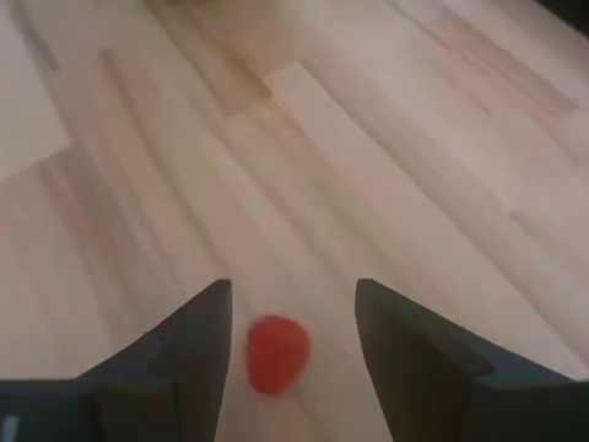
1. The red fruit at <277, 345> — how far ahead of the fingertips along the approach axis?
The approach-axis offset between the TCP and the red fruit at <277, 345> is 2.7 cm.
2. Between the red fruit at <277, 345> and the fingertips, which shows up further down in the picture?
The red fruit at <277, 345> is further down in the picture.
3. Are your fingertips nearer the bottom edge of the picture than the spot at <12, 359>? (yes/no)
No.
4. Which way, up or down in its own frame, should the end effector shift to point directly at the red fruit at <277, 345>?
In the end effector's frame, pointing straight at the red fruit at <277, 345> requires the gripper to move down.
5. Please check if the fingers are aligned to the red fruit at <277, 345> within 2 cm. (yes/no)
no
